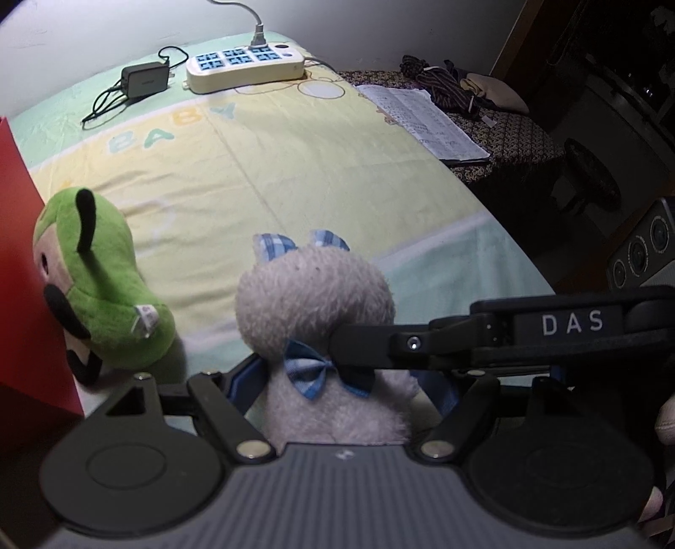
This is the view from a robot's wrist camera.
camera-to-grey plush rabbit at (314, 295) distance ... 13 cm
nearer of the point at (474, 79) and the point at (367, 343) ... The point at (367, 343)
the point at (509, 137) depth ... 74 cm
the point at (110, 382) distance to camera ... 15 cm
the point at (215, 48) depth ... 43 cm
the point at (391, 159) camera distance ... 32 cm
the point at (529, 186) depth value ... 83 cm
3D distance between the grey plush rabbit at (314, 295) and the point at (529, 186) ... 96 cm
